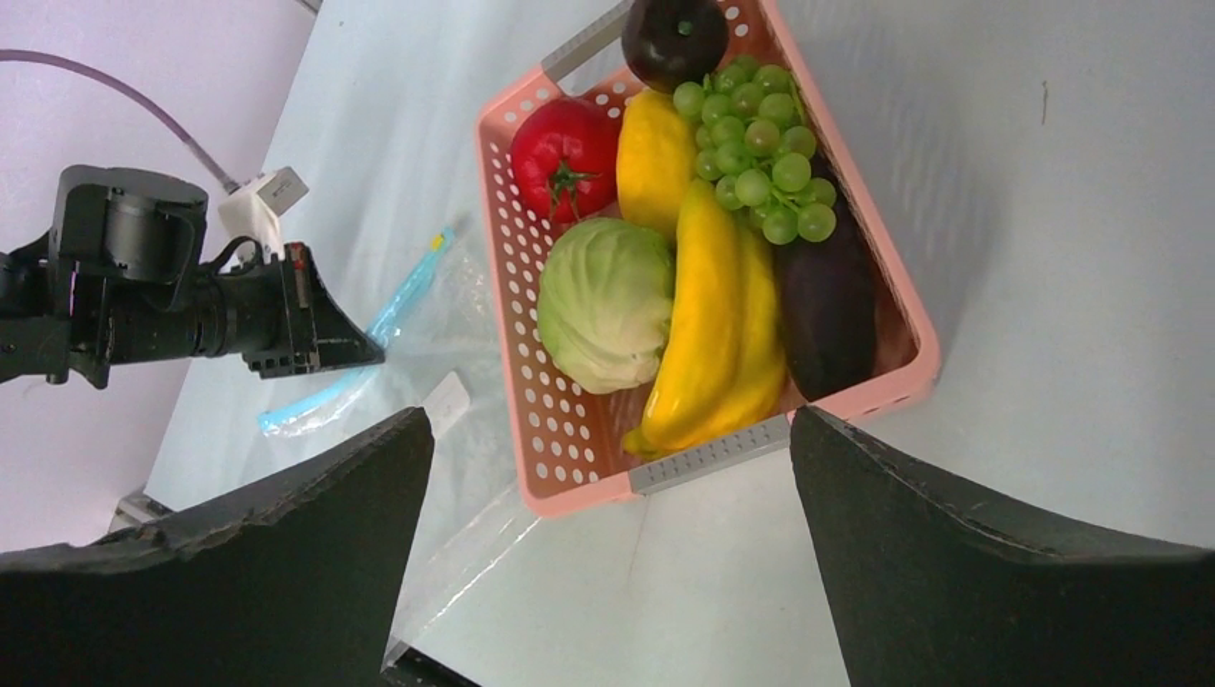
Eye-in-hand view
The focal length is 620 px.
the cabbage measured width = 7 cm
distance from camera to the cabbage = 32 cm
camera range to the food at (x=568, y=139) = 40 cm
